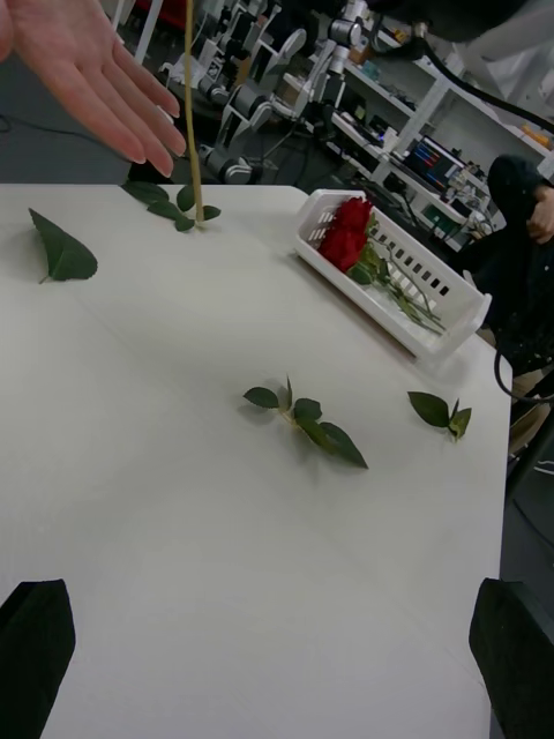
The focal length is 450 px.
- depth of the red flowers at (345, 230): 0.806 metres
- the red flowers at (345, 230) ↔ the surface at (202, 319) distance: 0.382 metres
- the surface at (479, 460) camera distance: 0.670 metres
- the surface at (471, 209) distance to camera: 2.883 metres
- the surface at (479, 460) to the surface at (469, 186) straight line: 2.784 metres
- depth at the surface at (469, 186): 2.920 metres
- less depth (the surface at (439, 626) vs the surface at (356, 222)): the surface at (439, 626)
- range to the surface at (58, 246): 0.474 metres
